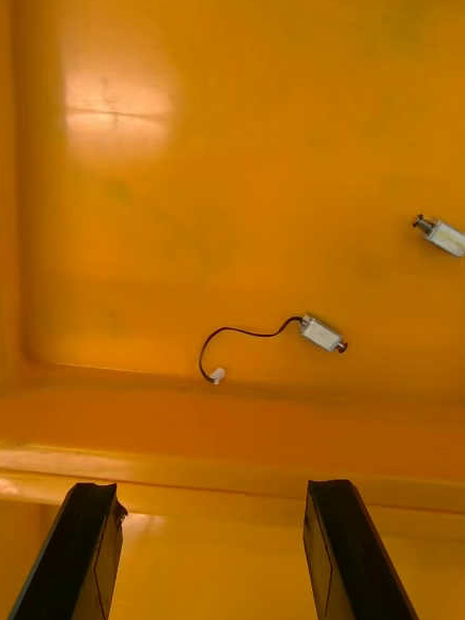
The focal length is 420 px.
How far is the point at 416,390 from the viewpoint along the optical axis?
24.3 centimetres

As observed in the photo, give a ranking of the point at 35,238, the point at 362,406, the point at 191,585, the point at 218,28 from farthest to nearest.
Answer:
the point at 191,585, the point at 362,406, the point at 35,238, the point at 218,28

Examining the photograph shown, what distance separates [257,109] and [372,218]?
0.078 m

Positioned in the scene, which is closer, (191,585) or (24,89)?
(24,89)

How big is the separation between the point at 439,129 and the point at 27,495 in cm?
25.4

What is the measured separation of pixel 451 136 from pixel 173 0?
0.472ft

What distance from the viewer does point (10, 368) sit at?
22.2 cm

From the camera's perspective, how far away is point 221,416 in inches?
8.39

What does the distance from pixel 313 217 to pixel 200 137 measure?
0.068 m

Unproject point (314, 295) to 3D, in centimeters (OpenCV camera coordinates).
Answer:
(4.3, -0.8, 22.4)

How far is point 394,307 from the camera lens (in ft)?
0.745

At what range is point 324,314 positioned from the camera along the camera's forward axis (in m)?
0.228

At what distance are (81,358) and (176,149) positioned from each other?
125mm

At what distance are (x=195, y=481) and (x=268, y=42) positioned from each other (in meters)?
0.199

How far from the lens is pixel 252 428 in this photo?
8.14 inches

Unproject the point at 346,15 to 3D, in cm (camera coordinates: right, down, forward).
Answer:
(5.1, -13.2, 18.5)

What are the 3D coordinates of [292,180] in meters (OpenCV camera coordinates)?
(0.029, -0.064, 0.206)

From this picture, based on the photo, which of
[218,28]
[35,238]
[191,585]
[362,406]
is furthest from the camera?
[191,585]

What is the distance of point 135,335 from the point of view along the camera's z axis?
23.0 centimetres

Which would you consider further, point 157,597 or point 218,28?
point 157,597

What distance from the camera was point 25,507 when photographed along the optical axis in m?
0.242

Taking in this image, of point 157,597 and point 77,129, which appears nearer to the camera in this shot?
point 77,129

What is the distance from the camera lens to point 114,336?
230mm
